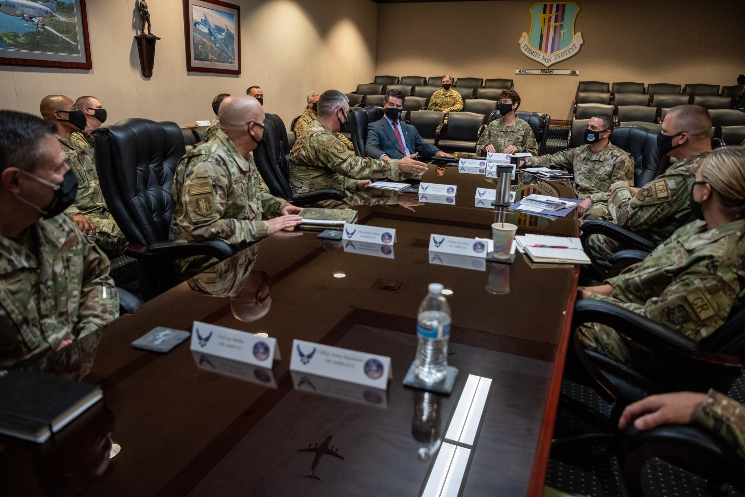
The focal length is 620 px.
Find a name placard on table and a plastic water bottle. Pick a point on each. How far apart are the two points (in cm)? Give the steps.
Name placard on table: pixel (340, 363), depth ≈ 134.2 cm
Plastic water bottle: pixel (432, 336), depth ≈ 131.3 cm
Difference across the image ≈ 20.4 cm
Depth difference = 134.2 − 131.3 = 2.9 cm
Distance = √(difference across the image² + depth difference²) = √(20.4² + 2.9²) = 20.6 cm
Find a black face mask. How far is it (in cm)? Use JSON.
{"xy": [59, 194], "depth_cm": 158.5}
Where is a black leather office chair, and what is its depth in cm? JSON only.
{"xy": [146, 197], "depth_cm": 255.7}
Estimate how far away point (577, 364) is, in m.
1.935
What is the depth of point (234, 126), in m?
2.568
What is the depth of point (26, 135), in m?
1.538
